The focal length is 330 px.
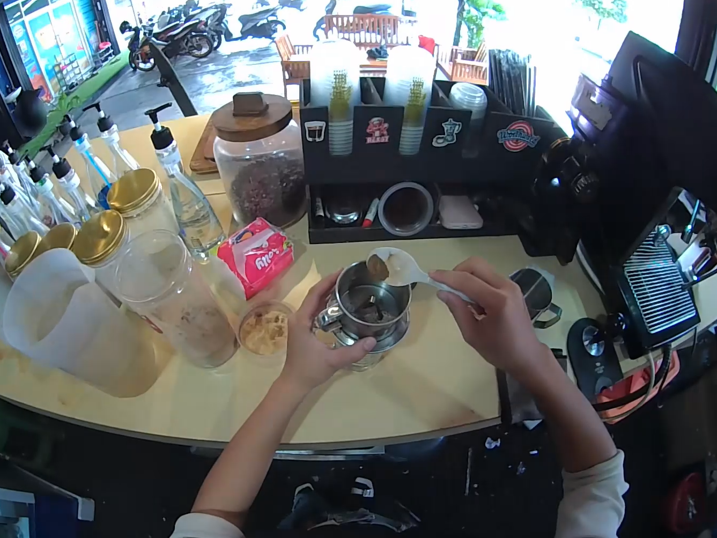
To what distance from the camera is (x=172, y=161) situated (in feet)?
1.25

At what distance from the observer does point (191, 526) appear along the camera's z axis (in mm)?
235

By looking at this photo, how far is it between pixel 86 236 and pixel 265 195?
0.990 ft

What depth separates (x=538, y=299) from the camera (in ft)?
1.48

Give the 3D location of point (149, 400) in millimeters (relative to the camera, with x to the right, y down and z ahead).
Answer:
(-293, 194, 376)

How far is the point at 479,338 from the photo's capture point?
290 millimetres

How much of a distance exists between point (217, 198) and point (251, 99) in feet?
0.86

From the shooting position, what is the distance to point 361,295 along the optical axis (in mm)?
369

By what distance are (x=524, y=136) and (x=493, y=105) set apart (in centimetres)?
7.1

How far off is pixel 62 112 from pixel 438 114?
17.496 ft

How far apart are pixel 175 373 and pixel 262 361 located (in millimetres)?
133

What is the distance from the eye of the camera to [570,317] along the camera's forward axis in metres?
0.52

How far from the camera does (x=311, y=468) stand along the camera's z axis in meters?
1.13

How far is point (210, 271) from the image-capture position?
0.53 metres

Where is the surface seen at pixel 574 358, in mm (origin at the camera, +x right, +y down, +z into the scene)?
(376, 152, 463)

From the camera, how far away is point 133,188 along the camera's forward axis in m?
0.50

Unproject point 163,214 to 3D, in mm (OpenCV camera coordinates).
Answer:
(-297, -83, 437)
